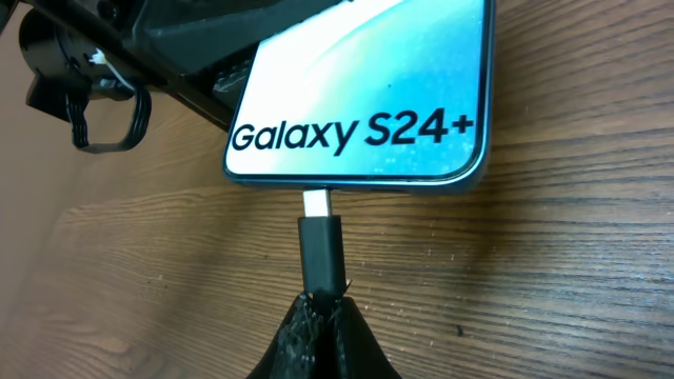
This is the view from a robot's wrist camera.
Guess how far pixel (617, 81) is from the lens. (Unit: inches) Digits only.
6.3

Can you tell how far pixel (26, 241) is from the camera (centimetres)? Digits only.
62.0

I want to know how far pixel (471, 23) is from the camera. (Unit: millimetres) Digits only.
83

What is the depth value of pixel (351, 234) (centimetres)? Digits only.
21.9

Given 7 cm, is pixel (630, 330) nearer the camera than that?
No

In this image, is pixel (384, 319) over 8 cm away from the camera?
Yes

